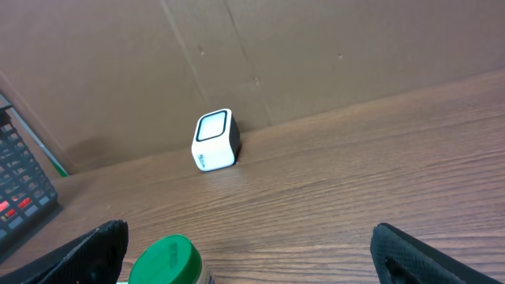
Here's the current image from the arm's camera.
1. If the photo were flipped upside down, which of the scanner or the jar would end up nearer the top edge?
the jar
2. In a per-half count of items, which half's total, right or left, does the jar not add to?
right
